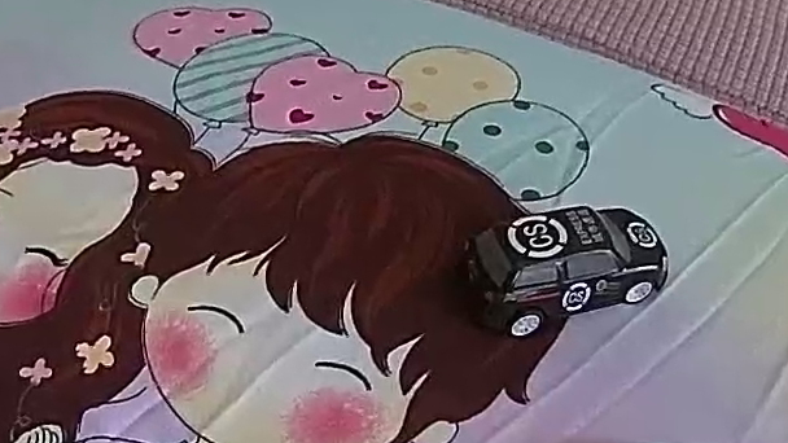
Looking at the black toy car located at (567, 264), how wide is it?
3.4 centimeters
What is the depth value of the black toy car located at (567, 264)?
23.9 centimeters
